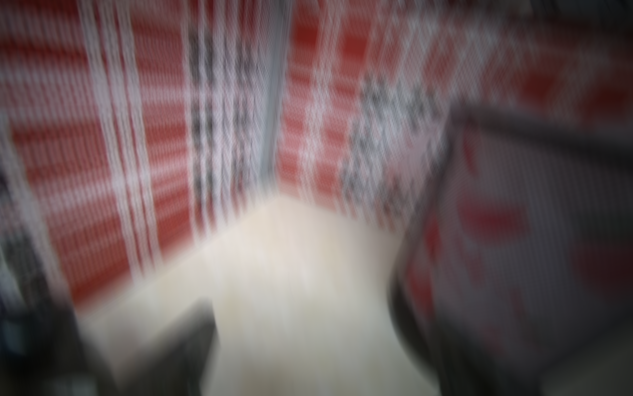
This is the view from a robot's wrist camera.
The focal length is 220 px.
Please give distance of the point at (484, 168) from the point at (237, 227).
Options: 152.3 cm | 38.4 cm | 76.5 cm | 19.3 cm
38.4 cm
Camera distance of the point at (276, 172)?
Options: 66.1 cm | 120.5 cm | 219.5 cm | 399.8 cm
66.1 cm
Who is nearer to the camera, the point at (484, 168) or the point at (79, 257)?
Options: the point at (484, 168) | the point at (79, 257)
the point at (484, 168)
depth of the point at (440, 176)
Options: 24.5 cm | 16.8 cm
24.5 cm
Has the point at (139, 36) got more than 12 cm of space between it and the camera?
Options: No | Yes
Yes
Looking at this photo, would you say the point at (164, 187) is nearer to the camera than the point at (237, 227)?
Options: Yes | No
Yes
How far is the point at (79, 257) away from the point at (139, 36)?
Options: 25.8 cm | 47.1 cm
25.8 cm
